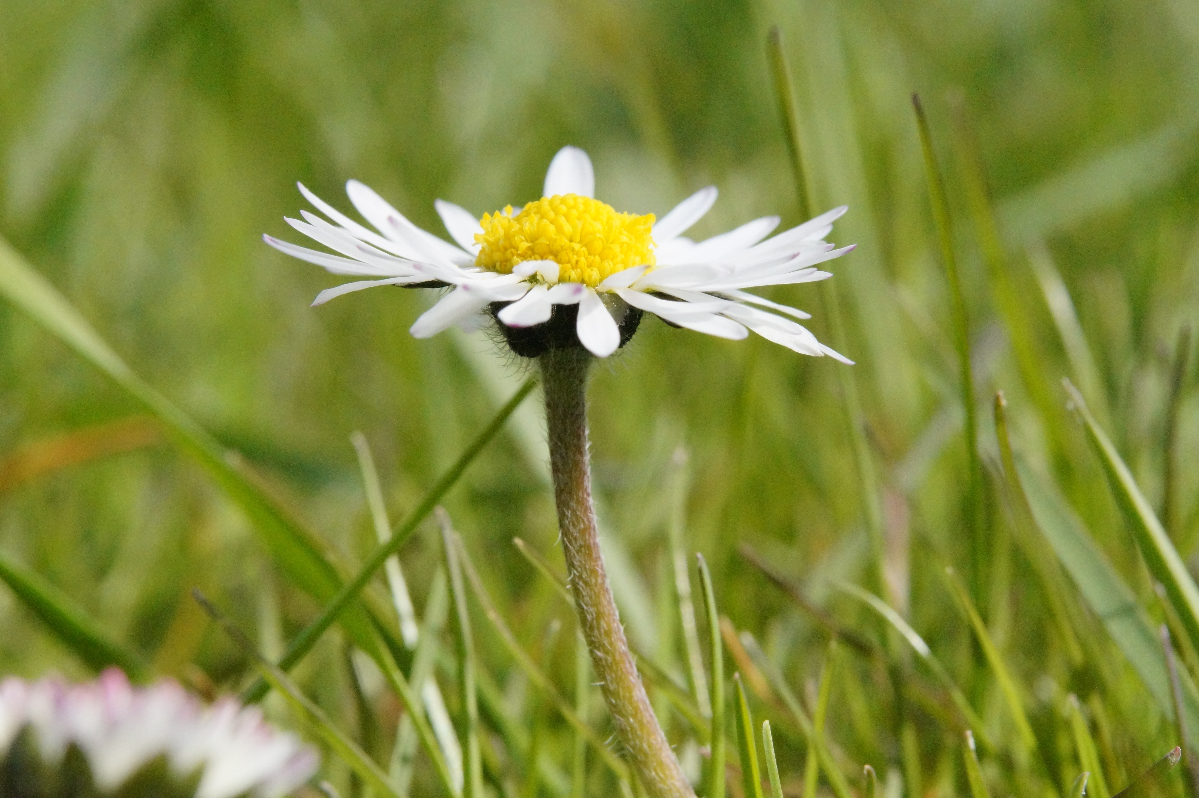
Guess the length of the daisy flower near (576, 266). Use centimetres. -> 2.3 centimeters
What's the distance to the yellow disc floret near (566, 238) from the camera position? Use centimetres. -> 6.7 centimeters
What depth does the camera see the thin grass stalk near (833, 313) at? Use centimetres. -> 8.5 centimeters
